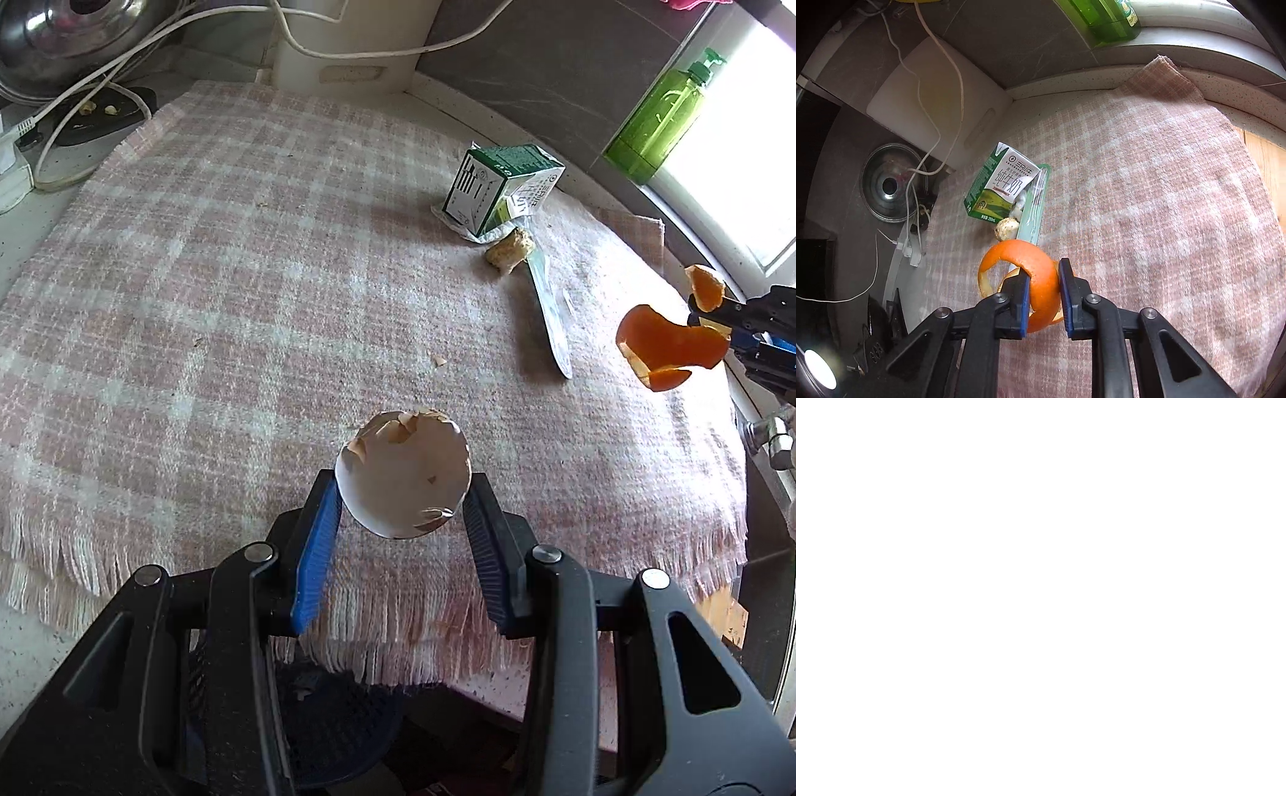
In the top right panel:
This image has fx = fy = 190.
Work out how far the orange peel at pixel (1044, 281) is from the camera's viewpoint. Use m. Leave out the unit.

0.098

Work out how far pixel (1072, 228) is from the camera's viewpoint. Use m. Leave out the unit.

0.210

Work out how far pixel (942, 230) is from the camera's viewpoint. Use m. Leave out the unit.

0.428

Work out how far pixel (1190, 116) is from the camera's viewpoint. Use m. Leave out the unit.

0.159

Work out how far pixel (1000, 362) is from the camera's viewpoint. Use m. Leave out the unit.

0.185

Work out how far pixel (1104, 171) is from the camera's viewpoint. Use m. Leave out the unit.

0.214

